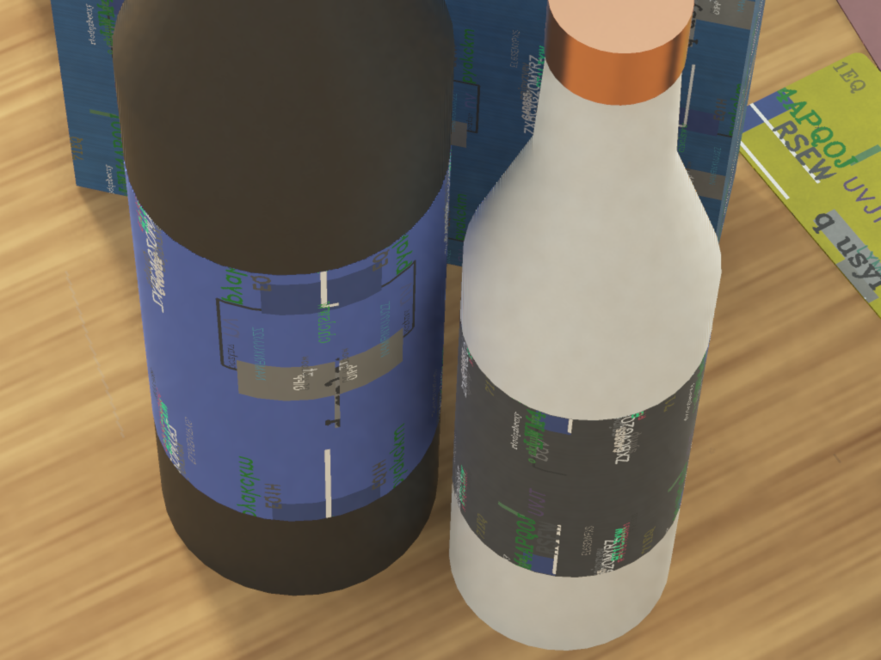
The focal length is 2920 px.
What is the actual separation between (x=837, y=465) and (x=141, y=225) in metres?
0.232

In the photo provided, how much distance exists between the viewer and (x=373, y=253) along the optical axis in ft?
2.169

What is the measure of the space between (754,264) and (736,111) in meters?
0.099

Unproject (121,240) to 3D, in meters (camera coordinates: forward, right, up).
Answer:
(0.846, -0.092, 0.026)

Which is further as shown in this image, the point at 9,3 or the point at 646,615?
the point at 9,3

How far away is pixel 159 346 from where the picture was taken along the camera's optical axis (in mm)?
713

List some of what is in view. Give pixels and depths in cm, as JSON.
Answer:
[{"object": "bottle", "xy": [583, 339], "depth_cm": 65.6}]

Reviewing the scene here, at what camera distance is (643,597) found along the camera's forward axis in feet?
2.521

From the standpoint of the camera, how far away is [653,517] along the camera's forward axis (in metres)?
0.731

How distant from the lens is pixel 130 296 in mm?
835

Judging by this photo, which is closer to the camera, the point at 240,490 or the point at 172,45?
the point at 172,45

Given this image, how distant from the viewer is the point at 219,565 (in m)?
0.781

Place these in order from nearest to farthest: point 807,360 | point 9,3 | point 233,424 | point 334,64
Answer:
point 334,64, point 233,424, point 807,360, point 9,3

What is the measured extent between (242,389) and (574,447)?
0.265 ft

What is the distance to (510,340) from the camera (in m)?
0.664

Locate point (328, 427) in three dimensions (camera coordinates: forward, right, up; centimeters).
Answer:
(71.4, -2.7, -2.4)

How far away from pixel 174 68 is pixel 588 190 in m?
0.093

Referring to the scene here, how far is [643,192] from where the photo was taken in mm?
633
